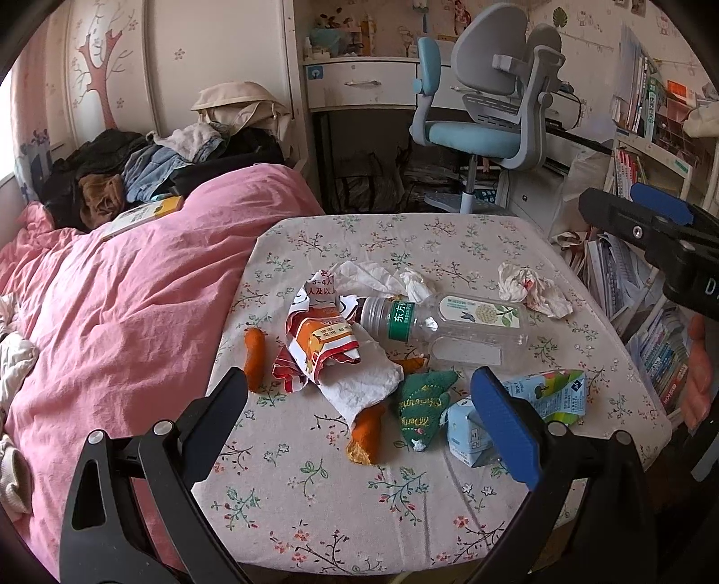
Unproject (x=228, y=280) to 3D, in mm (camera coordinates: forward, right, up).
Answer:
(337, -169, 17)

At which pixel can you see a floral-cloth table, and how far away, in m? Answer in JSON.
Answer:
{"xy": [313, 516], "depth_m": 0.151}

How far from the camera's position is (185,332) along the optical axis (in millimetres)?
262

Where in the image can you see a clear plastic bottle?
(450, 322)

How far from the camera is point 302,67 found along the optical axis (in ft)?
2.39

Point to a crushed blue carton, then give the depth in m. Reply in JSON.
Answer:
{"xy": [554, 397], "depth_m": 0.171}

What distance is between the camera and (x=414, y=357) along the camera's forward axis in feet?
0.80

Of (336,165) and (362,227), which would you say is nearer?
(362,227)

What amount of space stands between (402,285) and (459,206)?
2.735 feet

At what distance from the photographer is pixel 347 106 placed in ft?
2.82

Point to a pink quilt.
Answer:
(111, 315)

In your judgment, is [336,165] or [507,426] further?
[336,165]

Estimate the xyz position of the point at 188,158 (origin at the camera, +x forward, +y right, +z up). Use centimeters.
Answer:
(61.8, -48.3, 38.5)

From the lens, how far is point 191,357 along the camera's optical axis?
0.25 metres

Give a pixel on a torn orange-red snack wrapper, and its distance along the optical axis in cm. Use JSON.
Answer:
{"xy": [321, 346], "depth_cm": 22.2}

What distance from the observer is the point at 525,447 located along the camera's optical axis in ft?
0.21

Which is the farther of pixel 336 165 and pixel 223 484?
pixel 336 165

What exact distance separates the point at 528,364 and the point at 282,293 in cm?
29.5

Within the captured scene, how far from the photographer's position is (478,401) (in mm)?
103

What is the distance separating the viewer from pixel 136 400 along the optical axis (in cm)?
18.6

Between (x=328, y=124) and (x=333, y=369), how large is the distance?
4.820 ft

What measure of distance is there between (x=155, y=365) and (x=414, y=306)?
27.0 centimetres
